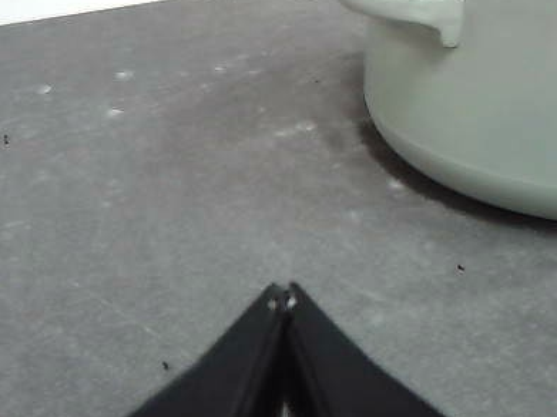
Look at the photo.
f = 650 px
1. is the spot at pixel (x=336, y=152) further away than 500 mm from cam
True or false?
false
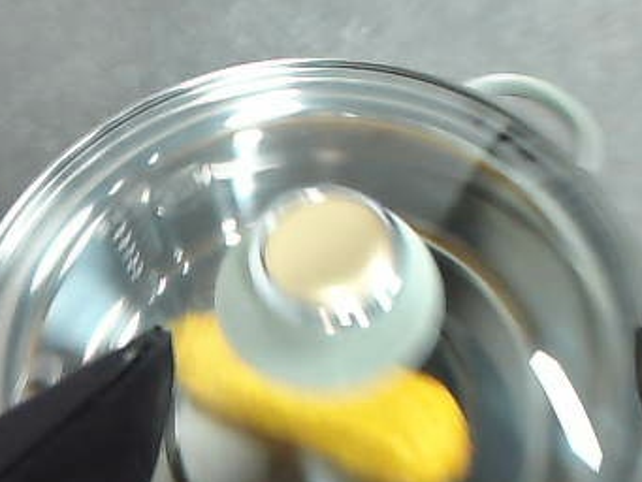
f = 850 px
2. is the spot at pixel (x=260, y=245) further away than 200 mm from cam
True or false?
true
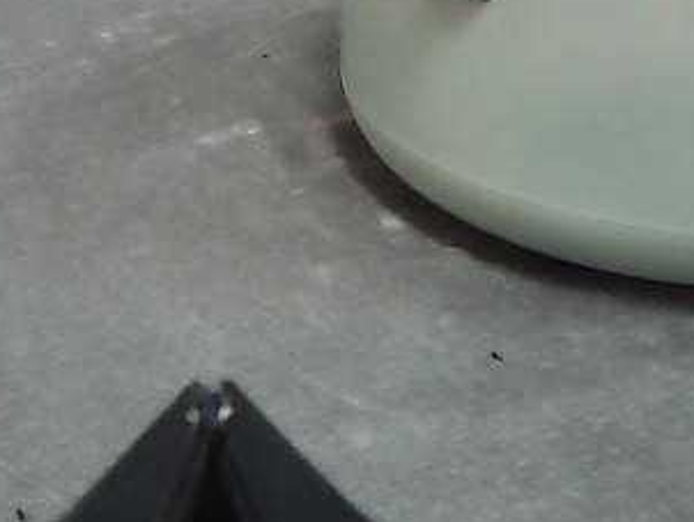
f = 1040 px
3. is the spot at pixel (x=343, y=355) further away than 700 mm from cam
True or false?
false
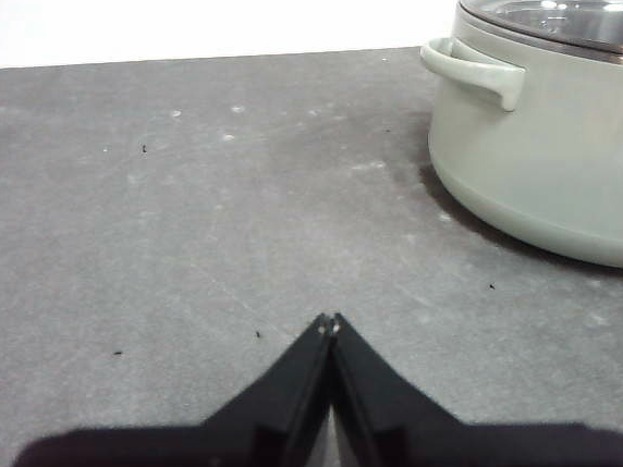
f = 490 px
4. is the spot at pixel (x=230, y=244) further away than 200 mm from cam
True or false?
true
